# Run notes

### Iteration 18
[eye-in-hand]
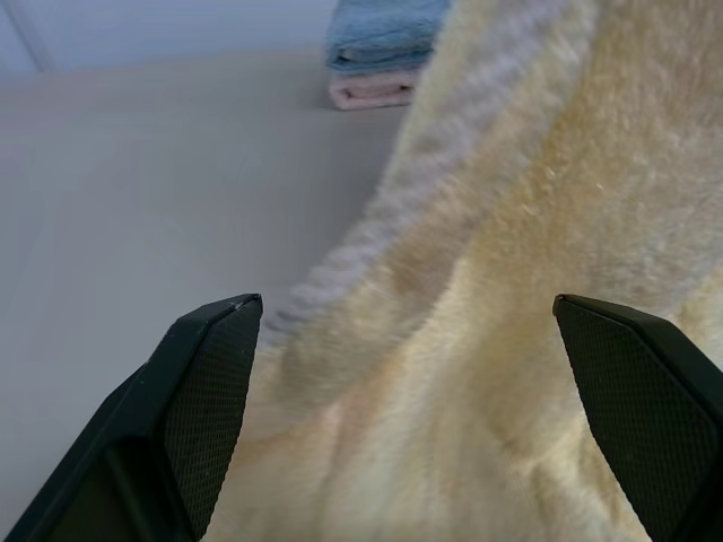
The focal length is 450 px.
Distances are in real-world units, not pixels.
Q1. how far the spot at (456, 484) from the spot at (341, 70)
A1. About 30.9 cm apart.


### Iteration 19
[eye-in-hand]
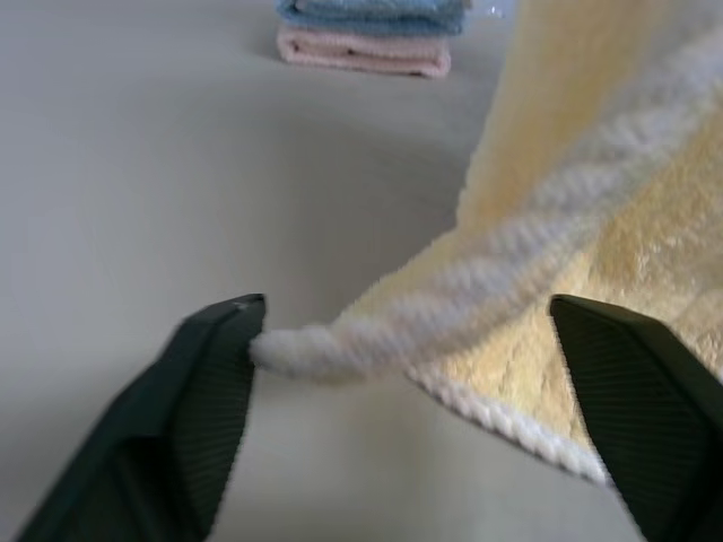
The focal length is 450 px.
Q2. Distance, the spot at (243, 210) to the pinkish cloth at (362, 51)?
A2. Somewhere around 21.6 cm.


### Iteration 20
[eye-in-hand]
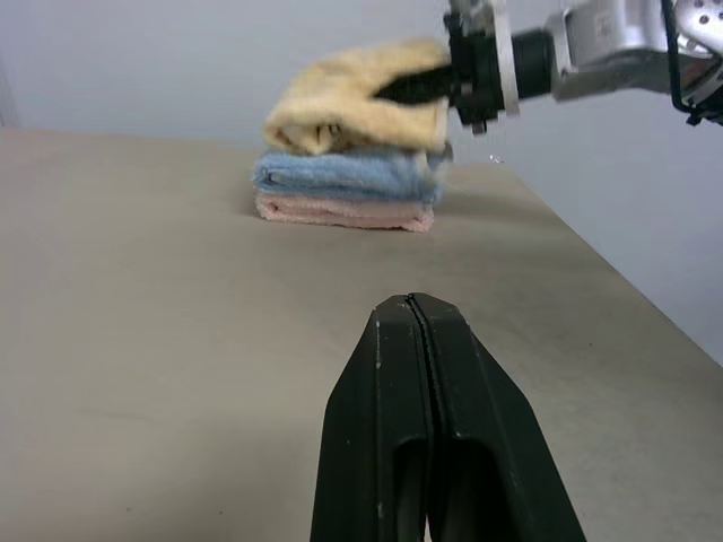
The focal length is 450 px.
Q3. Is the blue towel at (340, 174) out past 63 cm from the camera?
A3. No

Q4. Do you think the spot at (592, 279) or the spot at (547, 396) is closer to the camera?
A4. The spot at (547, 396) is closest.

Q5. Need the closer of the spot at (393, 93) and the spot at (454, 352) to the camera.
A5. That would be the spot at (454, 352).

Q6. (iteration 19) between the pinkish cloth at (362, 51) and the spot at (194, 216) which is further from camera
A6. I think the pinkish cloth at (362, 51).


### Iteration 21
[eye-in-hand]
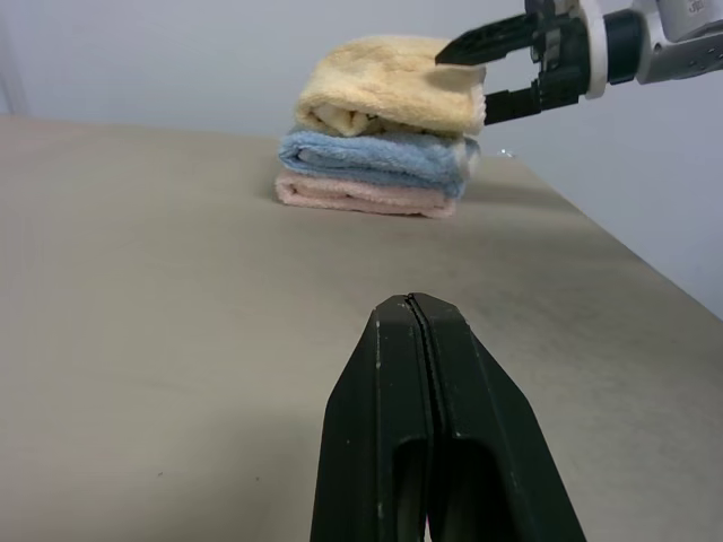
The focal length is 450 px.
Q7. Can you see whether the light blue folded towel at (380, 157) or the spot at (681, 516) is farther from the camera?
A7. The light blue folded towel at (380, 157) sits farther back.


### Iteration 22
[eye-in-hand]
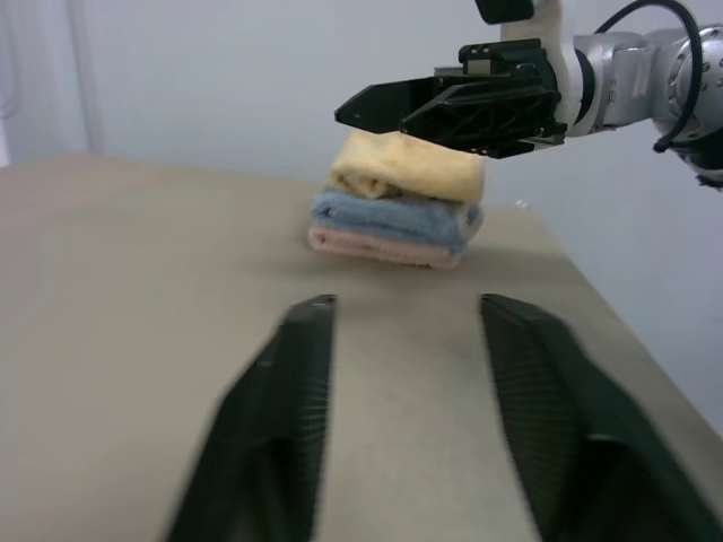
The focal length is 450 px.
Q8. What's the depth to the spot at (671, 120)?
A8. Estimated at 28.1 cm.

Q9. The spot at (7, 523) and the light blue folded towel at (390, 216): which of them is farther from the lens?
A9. I'd go with the light blue folded towel at (390, 216).

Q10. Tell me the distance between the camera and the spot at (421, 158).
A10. Somewhere near 39.2 cm.

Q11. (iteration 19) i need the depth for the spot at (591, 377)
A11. Estimated at 8.5 cm.

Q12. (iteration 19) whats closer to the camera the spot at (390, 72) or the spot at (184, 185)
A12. The spot at (184, 185) is in front.

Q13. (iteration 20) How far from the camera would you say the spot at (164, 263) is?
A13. 29.2 cm.

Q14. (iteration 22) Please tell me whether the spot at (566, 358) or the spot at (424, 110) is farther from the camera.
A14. The spot at (424, 110), I'd say.

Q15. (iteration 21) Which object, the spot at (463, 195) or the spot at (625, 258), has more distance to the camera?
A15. That would be the spot at (463, 195).

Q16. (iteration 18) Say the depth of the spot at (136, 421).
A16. The spot at (136, 421) sits about 5.9 cm away.

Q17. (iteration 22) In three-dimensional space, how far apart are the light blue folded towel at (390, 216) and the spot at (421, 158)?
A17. About 5.9 cm, straight-line.

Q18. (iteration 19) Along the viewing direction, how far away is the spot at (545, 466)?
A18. The spot at (545, 466) sits about 13.2 cm away.

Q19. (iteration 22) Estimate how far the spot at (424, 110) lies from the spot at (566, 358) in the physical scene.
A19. About 18.9 cm apart.

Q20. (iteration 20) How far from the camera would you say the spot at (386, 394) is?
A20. That's 6.3 cm.

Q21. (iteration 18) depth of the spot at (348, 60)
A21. 33.8 cm from the camera.

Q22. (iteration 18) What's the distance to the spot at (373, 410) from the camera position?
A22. That's 14.7 cm.

